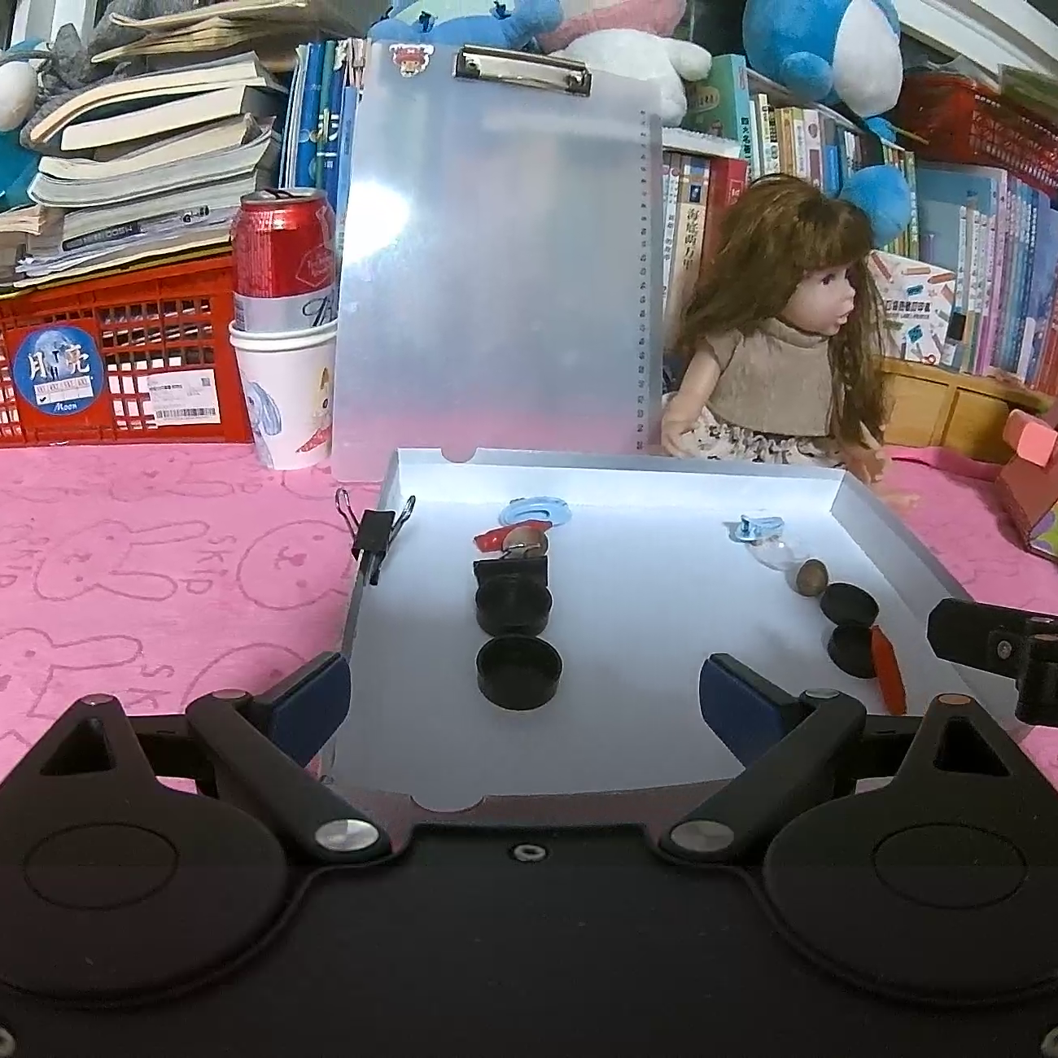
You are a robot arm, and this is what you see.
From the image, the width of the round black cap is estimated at 3.3 cm.
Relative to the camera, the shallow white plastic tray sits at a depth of 34.7 cm.
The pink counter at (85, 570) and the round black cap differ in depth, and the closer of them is the round black cap.
